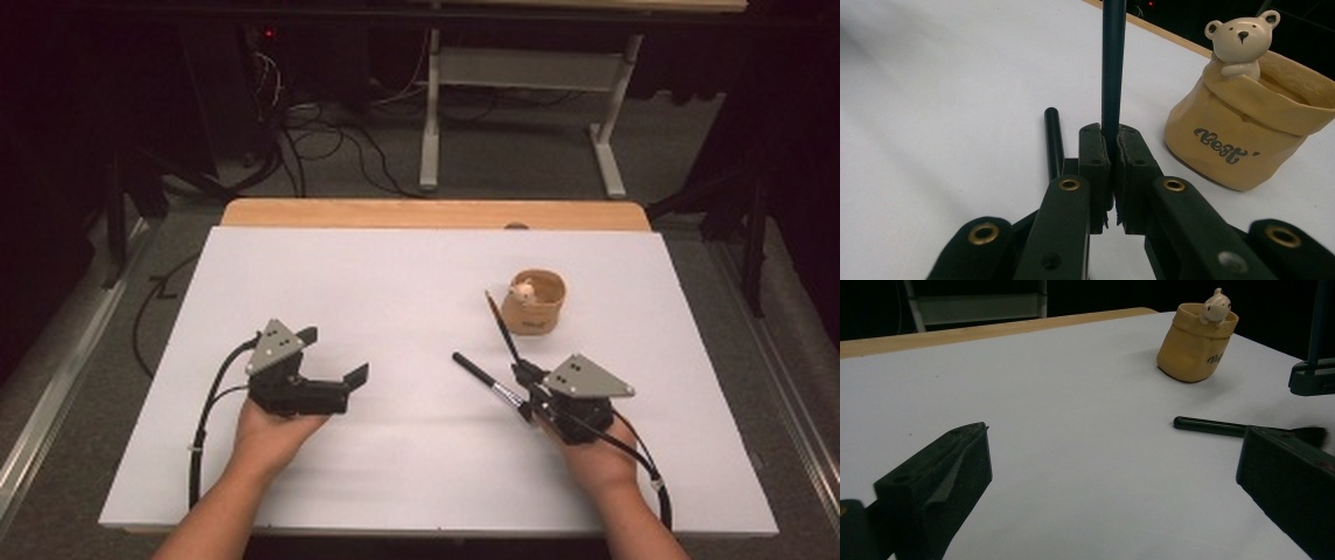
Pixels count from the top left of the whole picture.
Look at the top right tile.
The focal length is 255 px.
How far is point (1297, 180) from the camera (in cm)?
20.5
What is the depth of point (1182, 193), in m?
0.066
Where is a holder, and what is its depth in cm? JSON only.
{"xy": [1249, 137], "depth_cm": 15.1}
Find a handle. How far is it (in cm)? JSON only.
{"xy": [1112, 70], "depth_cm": 7.5}
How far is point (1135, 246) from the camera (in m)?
0.142
